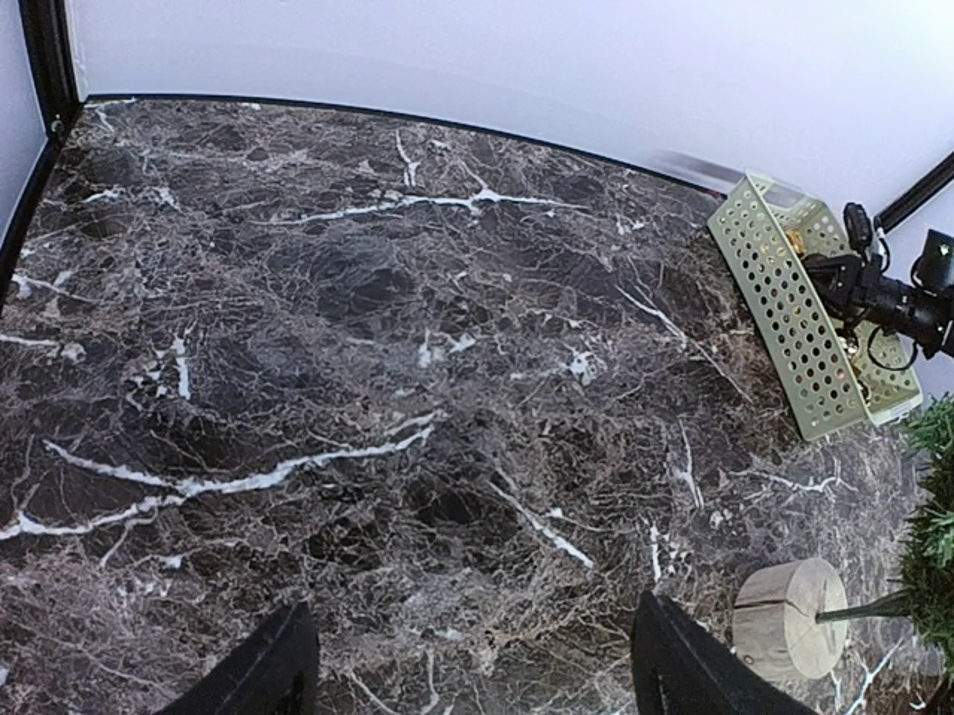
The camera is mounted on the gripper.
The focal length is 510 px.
Q1. Looking down the gripper's axis, how far ahead of the tips is the perforated basket @ column 820, row 379? No need to be exact.
A1. 29 centimetres

Q2. How far is the perforated basket @ column 820, row 379 laterally from where the fingertips are? No need to be exact.
A2. Right: 32 centimetres

